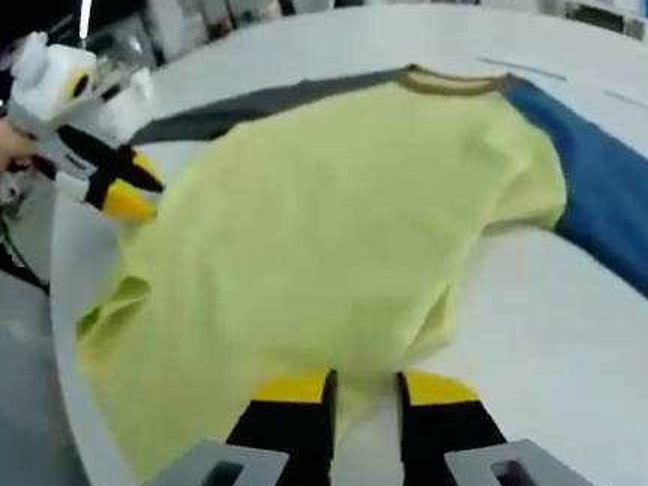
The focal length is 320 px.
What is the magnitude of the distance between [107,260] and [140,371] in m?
0.14

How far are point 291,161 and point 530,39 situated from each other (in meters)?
0.50

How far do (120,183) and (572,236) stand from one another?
1.082 ft

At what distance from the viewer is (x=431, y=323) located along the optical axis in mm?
130

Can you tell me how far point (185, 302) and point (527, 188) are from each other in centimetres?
21.7

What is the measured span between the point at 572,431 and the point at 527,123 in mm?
229

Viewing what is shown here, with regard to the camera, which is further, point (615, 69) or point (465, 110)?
point (615, 69)

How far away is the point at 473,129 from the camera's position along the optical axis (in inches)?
8.66

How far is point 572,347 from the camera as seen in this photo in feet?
0.33

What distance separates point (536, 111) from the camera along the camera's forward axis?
0.704 ft

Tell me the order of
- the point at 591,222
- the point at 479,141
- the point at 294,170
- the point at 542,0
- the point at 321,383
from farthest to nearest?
the point at 542,0 > the point at 294,170 > the point at 479,141 > the point at 591,222 > the point at 321,383

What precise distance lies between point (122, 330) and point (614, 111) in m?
0.47

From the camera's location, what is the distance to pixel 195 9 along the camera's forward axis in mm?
5084

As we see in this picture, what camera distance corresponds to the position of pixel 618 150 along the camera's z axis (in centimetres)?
16.1

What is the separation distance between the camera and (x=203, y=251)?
0.679 ft

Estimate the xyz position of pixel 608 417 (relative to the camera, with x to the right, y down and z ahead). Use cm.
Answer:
(10.9, 7.3, 7.4)

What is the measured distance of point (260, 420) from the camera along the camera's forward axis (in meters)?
0.08

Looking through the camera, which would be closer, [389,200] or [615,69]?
[389,200]

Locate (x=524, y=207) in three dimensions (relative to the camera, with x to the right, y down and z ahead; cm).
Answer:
(11.0, -1.9, 15.0)

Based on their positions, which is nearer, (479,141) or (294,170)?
(479,141)

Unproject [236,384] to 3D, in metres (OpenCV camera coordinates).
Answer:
(-0.043, 0.066, 0.136)

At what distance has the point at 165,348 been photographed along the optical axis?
160mm

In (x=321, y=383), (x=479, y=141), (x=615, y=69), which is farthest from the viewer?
(x=615, y=69)
